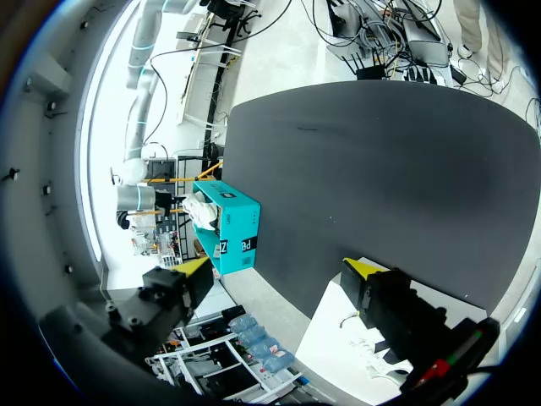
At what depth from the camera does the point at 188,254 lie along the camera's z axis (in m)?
3.456

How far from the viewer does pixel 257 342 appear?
1.935m

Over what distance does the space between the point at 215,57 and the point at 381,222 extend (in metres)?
3.868

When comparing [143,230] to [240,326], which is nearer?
[240,326]

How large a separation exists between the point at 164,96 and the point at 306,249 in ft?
10.844

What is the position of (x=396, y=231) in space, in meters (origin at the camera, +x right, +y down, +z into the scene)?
(0.249, 0.067, 0.297)

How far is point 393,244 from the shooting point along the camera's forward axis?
0.303m

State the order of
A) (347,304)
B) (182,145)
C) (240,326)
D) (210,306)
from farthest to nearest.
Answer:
(182,145)
(210,306)
(240,326)
(347,304)

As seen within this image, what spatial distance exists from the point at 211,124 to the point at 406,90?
10.090 feet

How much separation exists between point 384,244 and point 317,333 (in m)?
0.247

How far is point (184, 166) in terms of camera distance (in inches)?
116.37

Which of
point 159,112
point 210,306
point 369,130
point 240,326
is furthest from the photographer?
point 210,306

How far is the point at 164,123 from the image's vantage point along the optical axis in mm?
2461

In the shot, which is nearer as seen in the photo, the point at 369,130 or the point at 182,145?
the point at 369,130

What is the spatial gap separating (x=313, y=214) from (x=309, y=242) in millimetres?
82

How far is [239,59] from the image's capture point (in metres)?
2.318

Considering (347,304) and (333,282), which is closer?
(333,282)

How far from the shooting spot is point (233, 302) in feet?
9.280

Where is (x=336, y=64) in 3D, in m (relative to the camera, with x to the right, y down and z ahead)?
(0.506, -1.106, 1.101)

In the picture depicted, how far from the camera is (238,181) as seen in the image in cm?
78.0

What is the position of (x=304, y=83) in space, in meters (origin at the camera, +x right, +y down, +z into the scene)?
(0.279, -1.073, 1.395)

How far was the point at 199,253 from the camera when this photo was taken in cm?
317.0

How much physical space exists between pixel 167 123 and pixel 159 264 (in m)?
2.801
